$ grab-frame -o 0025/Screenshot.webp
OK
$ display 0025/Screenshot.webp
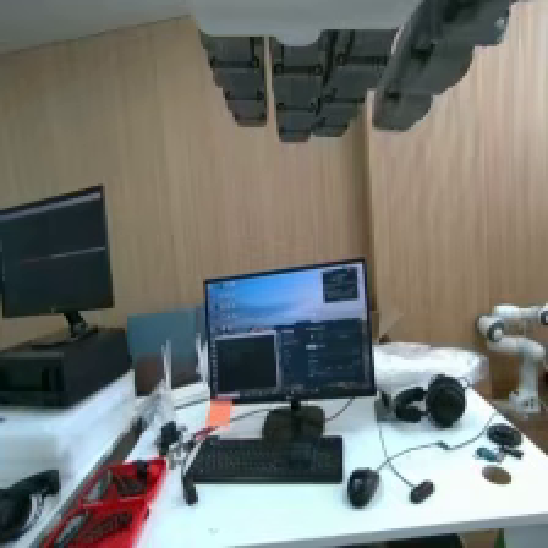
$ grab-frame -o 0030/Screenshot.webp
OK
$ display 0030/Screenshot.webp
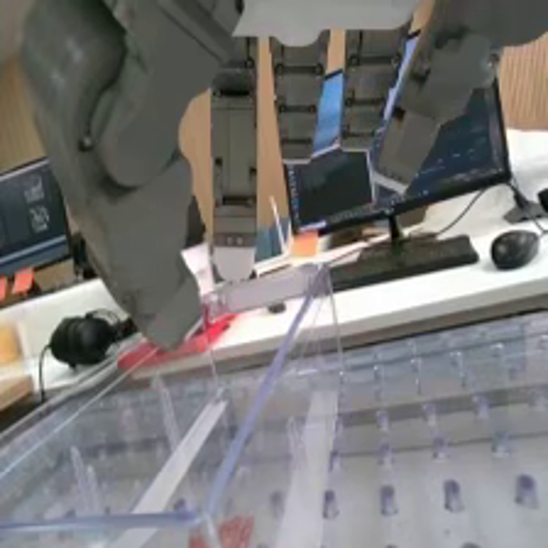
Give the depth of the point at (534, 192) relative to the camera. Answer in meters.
0.821 m from the camera.
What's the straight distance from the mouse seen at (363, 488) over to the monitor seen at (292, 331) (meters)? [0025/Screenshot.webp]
Just about 0.420 m.
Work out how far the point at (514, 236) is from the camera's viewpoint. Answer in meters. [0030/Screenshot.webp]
0.547 m.
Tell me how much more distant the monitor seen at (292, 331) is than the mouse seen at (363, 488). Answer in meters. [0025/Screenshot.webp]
Around 0.311 m deeper.
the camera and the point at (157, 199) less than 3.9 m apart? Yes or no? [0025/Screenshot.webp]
yes
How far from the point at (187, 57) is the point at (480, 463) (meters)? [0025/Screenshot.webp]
It comes to 2.822 m.
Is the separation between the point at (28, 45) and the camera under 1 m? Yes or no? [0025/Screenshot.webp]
no
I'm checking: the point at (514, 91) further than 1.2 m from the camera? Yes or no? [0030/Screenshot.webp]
yes
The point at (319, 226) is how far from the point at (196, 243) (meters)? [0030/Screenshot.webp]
About 0.513 m.
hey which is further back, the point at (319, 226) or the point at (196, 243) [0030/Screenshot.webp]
The more distant is the point at (196, 243).
